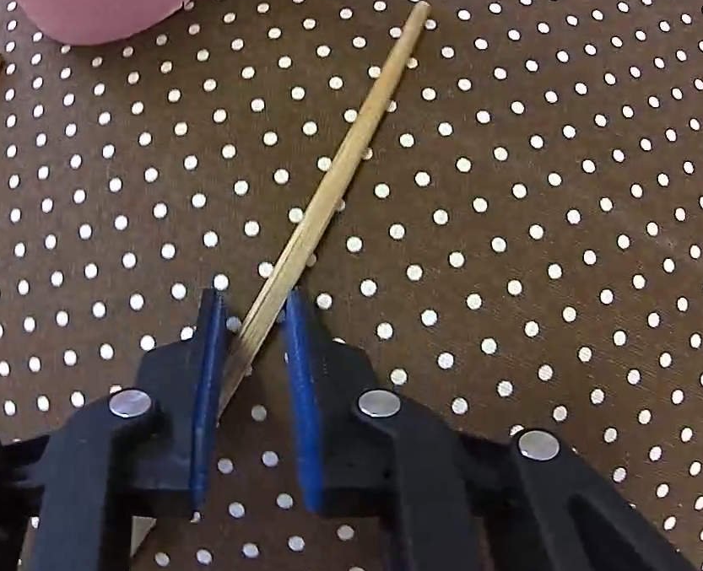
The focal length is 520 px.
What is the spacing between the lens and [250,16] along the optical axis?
0.16m

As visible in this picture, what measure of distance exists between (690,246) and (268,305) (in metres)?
0.14

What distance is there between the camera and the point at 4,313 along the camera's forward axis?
142 millimetres

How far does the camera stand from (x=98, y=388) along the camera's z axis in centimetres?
13.9

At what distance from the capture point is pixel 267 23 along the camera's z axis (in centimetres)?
16.0

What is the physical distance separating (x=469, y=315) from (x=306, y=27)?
4.21 inches

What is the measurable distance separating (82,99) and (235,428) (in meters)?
0.12

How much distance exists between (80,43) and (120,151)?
2.04 inches

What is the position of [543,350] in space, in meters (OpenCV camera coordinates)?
(0.055, 0.020, 0.143)

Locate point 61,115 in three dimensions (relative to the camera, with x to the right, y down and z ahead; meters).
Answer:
(-0.100, -0.057, 0.154)

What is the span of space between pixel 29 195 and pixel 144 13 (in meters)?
0.08

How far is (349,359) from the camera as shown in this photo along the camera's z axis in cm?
10.1

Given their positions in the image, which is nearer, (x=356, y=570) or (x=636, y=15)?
(x=356, y=570)

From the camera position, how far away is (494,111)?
155 mm

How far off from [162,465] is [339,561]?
0.08 m

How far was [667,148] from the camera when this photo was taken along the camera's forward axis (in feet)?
0.50

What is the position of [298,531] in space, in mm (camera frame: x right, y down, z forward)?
(-12, 69, 134)

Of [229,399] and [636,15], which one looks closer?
[229,399]

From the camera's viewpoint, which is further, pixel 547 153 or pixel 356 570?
pixel 547 153

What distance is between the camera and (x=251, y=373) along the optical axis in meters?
0.14

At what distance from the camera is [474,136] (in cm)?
15.3
